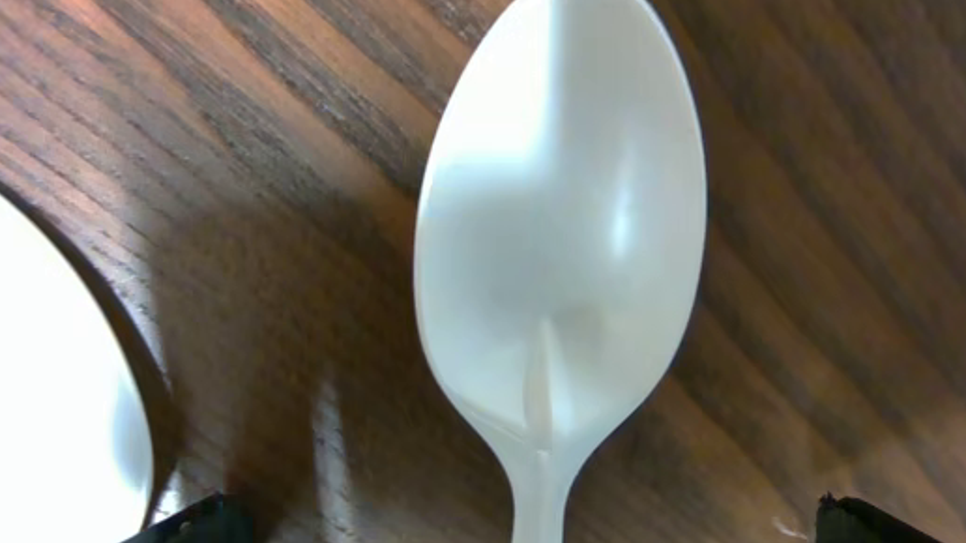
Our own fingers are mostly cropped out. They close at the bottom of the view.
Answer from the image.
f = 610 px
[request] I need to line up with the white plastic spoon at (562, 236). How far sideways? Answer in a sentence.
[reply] The left-right offset of the white plastic spoon at (562, 236) with respect to the end effector is 0.6 cm right.
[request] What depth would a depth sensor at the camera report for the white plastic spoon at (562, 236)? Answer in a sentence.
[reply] Along the camera's viewing axis, the white plastic spoon at (562, 236) is 8.3 cm out.
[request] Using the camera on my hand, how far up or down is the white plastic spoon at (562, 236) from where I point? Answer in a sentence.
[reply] In the tool frame, the up-or-down offset from the tool line to the white plastic spoon at (562, 236) is 4.5 cm up.
